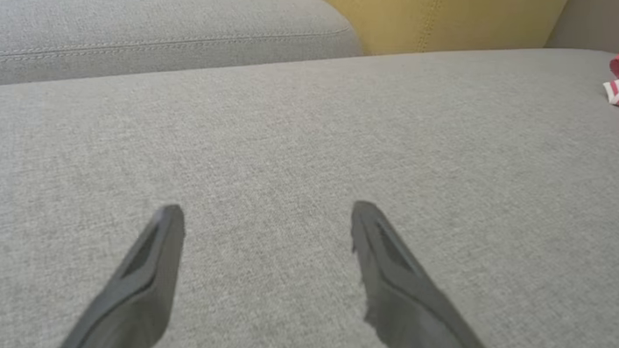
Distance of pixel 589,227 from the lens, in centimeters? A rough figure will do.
21

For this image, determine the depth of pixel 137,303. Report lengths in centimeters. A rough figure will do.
7

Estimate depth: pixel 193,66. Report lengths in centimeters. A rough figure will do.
47

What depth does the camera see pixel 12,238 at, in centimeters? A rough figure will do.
15

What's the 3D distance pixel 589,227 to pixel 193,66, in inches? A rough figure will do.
16

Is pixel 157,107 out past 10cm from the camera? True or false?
True

